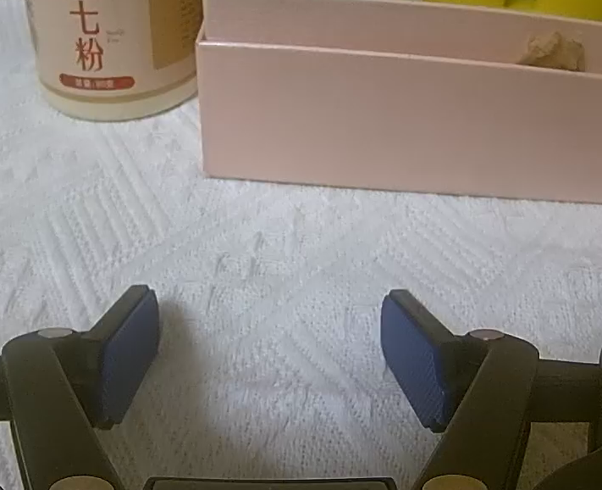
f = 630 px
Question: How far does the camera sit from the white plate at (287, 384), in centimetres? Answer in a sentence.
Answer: I can't find the white plate in this picture.

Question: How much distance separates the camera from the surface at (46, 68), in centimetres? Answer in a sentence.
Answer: It's roughly 22.5 cm from the lens.

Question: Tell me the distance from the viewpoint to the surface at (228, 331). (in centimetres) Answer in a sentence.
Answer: It's about 16.9 cm away.

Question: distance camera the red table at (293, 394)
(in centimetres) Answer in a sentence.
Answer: I don't see a red table.

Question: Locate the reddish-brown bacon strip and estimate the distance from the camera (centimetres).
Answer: I can't find the reddish-brown bacon strip in this picture.

